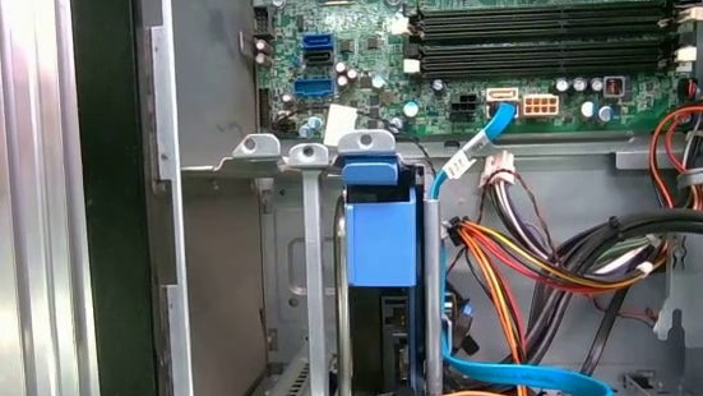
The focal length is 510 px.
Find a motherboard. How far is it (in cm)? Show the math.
Position in the image: (421, 24)
Edge pixels: (254, 28), (694, 28)
Size in pixels = 694 - 254 = 440 px
True size ≈ 23.7 cm
Distance from the camera = focal length * true size / size in pixels = 510 * 23.7 / 440 = 27.5 cm
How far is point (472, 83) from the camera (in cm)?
28.6
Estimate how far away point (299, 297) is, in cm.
32.4
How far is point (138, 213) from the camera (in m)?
0.148
